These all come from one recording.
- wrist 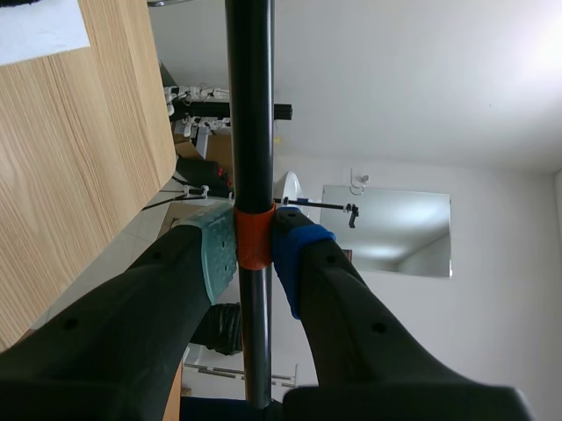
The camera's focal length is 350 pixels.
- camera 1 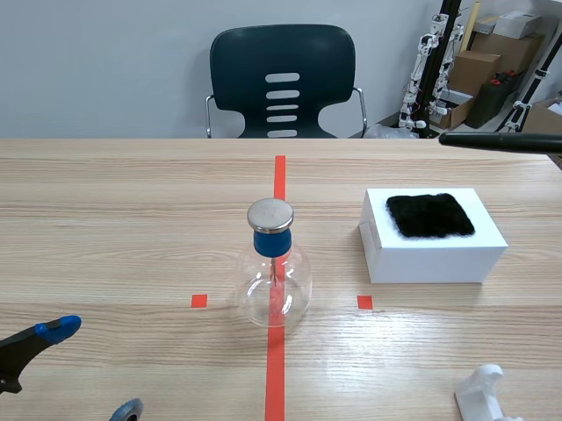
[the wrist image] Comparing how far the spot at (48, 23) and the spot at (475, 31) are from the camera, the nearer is the spot at (48, 23).
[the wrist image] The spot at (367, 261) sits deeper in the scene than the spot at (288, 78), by 2 feet.
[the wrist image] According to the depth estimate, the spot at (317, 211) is 8 feet from the camera.
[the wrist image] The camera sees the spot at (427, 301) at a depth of 8 feet.
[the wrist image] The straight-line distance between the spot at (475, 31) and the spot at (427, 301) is 5 feet.
